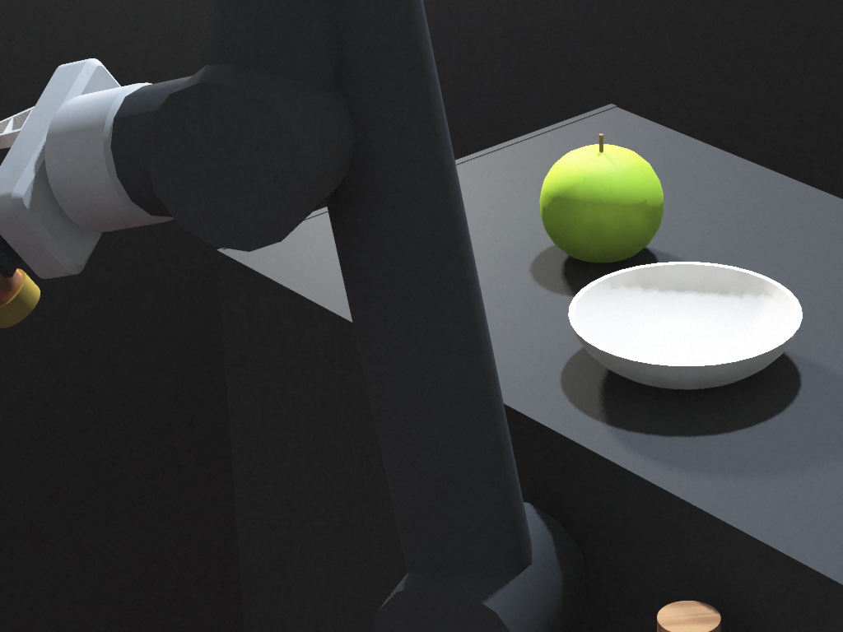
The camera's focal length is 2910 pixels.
Straight-line distance, the bowl @ (x=685, y=323) to point (x=360, y=173): 0.29 metres.
Between the bowl @ (x=685, y=323) and point (x=19, y=529), the object deeper in the scene is point (x=19, y=529).
Point (x=699, y=317) has a depth from the camera of 1.56 metres.
Straight-line distance, point (x=322, y=448) to point (x=512, y=570): 0.25 metres.
In this photo, of point (x=322, y=448) and point (x=829, y=507), the more distant one is point (x=322, y=448).
Looking at point (x=175, y=611) and point (x=512, y=570), the camera sits closer to point (x=512, y=570).
